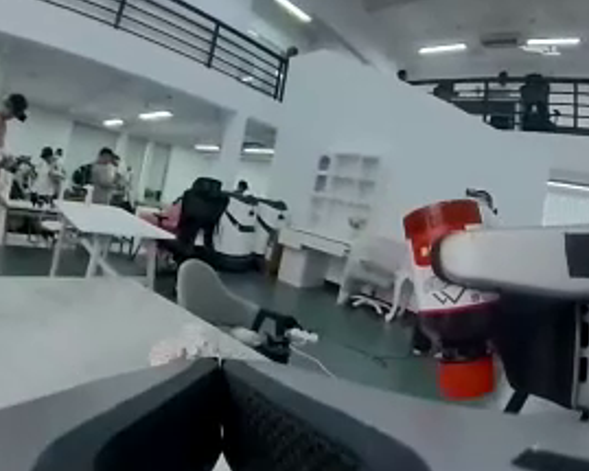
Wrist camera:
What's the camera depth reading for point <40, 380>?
0.40 metres
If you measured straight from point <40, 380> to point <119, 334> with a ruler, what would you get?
0.23 metres
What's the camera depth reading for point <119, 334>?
0.63 metres
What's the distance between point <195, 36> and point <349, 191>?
3.10 metres
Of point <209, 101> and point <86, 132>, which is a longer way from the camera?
Point <86, 132>
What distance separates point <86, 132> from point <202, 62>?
3.74 metres
